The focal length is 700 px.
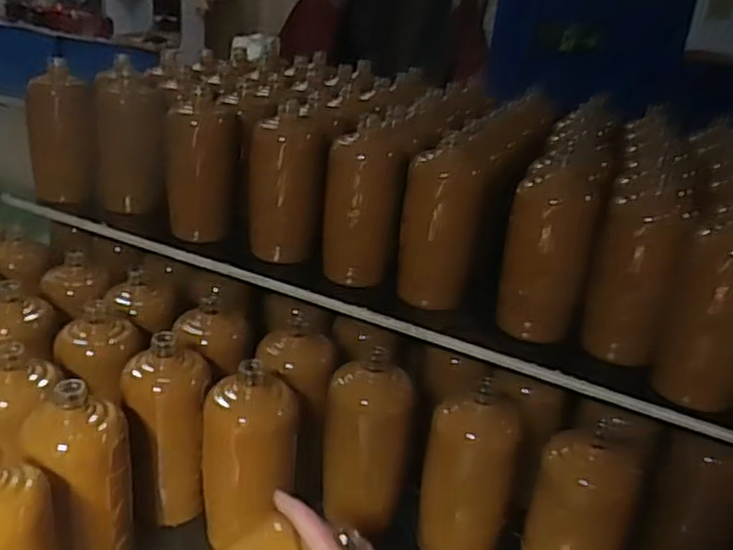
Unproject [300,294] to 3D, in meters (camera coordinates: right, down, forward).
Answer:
(-0.076, 0.022, 0.810)

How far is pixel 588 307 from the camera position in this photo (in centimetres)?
71.5

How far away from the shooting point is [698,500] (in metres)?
0.708

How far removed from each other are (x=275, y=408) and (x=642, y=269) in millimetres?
371

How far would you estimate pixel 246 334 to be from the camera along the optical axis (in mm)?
896

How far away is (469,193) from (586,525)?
36.4cm

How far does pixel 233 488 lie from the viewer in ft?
2.106

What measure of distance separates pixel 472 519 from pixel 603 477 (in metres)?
0.134

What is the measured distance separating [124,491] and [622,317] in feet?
1.606

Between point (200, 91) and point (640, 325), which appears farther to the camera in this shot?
point (200, 91)

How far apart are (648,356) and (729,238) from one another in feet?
0.464

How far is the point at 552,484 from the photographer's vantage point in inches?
23.36

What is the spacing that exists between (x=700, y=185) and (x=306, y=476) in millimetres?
523

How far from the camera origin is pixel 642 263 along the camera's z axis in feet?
2.209

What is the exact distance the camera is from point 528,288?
72.4 centimetres

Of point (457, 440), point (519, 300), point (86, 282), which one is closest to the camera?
point (457, 440)

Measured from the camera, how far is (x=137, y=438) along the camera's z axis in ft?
2.126

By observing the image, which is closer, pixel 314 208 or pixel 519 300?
pixel 519 300

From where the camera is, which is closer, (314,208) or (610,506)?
(610,506)

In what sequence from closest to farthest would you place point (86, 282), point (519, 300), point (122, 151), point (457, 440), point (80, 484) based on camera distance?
point (80, 484) → point (457, 440) → point (519, 300) → point (86, 282) → point (122, 151)

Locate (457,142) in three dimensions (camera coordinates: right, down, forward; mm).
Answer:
(94, -137, 724)

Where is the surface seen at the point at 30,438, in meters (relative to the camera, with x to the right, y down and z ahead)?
(-0.268, 0.130, 0.559)

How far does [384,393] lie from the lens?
0.655 metres
